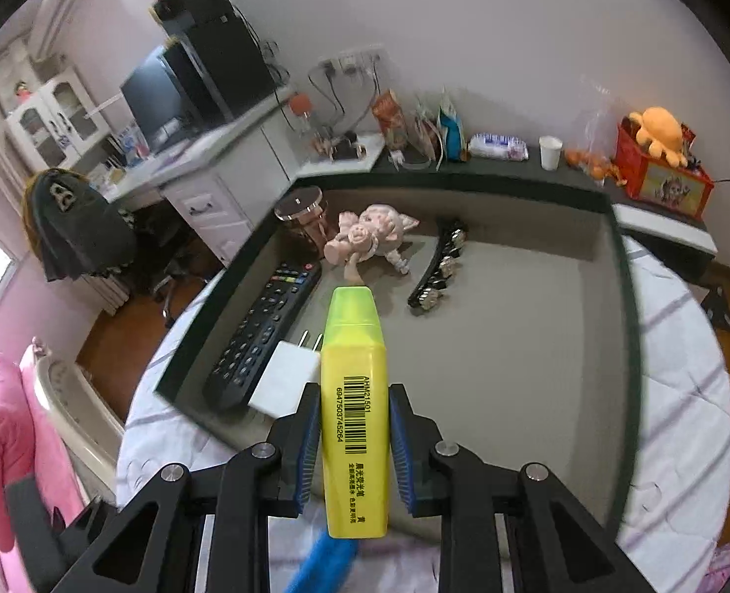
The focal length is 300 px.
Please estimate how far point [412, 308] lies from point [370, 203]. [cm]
About 10.7 cm.

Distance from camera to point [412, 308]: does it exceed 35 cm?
No.

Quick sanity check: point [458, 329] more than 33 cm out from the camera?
No.

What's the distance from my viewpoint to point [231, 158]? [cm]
Estimated at 75.9 cm.

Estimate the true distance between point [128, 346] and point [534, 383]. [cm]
Around 201.4 cm.

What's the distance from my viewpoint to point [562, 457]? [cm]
I'd say 12.8 cm.

